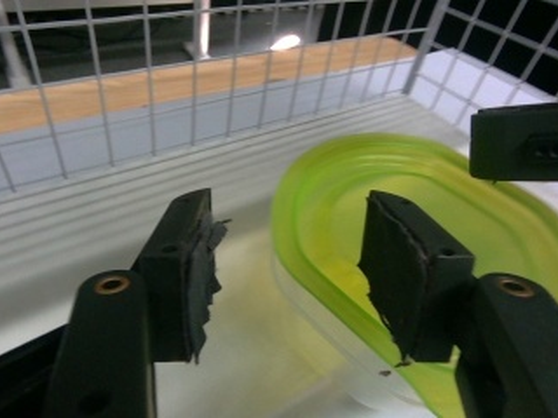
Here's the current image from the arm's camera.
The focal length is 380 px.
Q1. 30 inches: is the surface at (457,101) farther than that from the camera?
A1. no

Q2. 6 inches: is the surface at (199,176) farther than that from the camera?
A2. yes

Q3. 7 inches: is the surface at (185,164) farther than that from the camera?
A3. yes

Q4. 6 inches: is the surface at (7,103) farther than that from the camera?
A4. yes

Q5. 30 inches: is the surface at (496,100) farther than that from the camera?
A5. no

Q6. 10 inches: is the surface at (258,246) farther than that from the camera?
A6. no

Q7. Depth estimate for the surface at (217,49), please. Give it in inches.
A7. Its depth is about 59.9 inches.

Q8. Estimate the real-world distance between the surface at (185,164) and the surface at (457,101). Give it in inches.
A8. Just about 10.5 inches.

